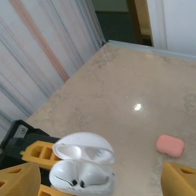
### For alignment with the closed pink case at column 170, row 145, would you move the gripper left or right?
right

